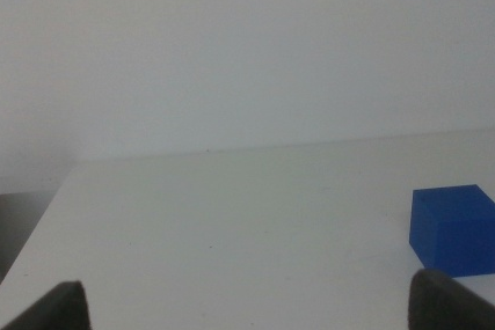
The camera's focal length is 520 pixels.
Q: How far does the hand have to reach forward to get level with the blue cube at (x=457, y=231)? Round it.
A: That'd be 24 cm.
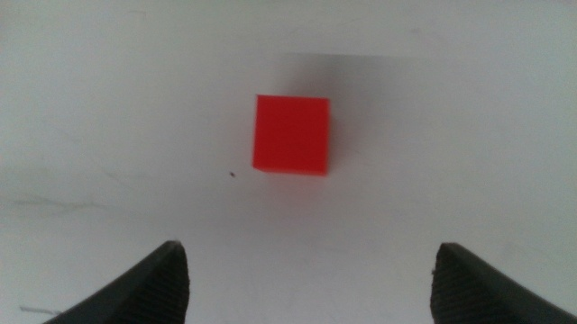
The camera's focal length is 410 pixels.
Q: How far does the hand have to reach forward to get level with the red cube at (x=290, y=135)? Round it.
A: That'd be 17 cm.
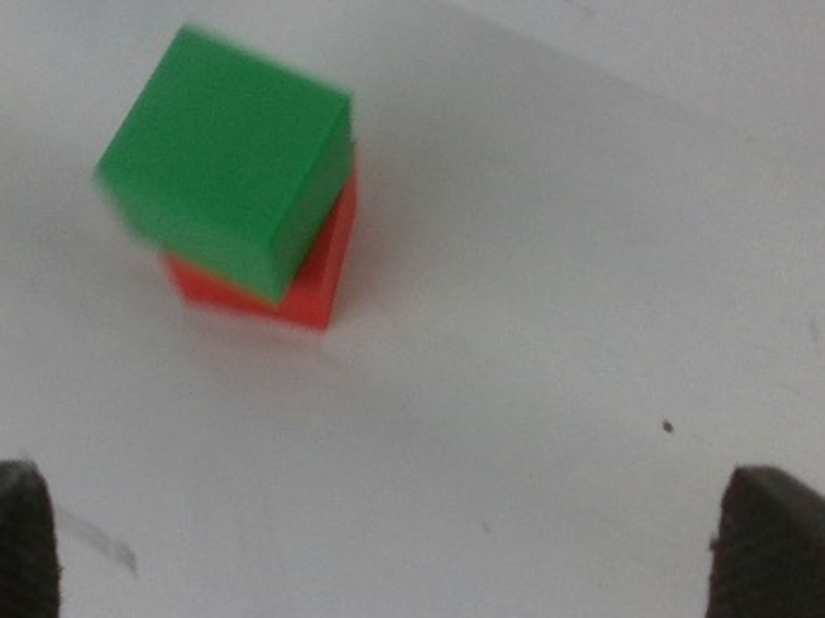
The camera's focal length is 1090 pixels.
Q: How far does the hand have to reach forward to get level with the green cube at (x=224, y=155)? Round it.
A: That'd be 18 cm.
